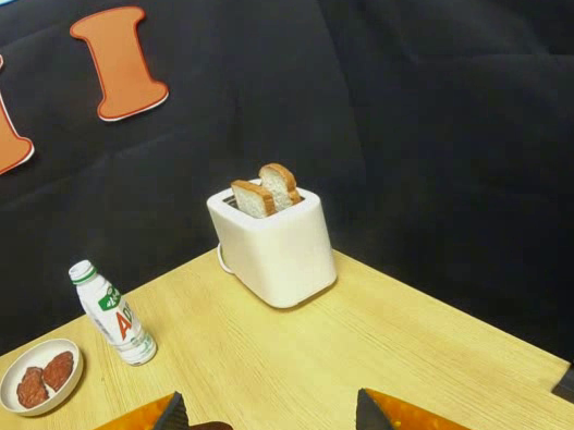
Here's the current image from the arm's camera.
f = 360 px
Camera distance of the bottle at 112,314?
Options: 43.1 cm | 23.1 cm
43.1 cm
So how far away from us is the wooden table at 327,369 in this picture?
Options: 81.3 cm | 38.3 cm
38.3 cm
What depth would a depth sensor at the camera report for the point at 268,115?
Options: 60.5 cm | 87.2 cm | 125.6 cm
87.2 cm
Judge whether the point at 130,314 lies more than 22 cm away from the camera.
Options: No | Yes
Yes
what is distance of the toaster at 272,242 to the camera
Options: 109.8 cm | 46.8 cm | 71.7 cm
46.8 cm
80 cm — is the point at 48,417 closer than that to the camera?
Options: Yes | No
Yes
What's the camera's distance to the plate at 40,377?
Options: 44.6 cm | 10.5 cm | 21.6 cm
44.6 cm
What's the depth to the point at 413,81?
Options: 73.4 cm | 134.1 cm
73.4 cm
